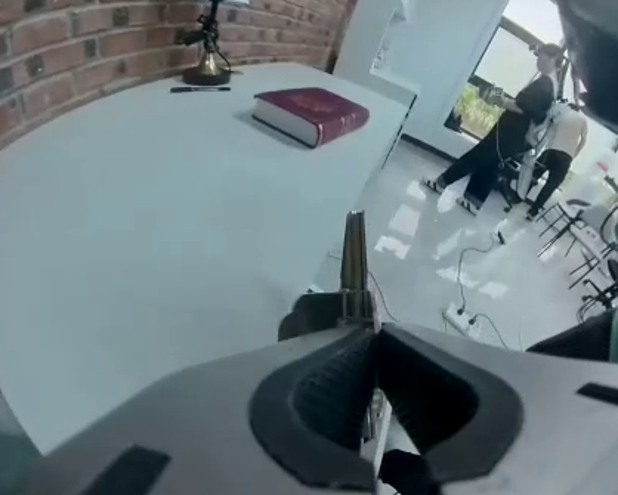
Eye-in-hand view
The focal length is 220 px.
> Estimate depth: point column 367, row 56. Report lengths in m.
1.051 m
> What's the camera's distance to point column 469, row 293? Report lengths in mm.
1069 mm
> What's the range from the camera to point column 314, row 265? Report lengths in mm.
229 mm
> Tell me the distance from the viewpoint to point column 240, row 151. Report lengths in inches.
12.8 in
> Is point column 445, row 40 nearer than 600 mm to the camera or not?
No
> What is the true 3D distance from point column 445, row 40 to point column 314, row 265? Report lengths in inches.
104.7 in
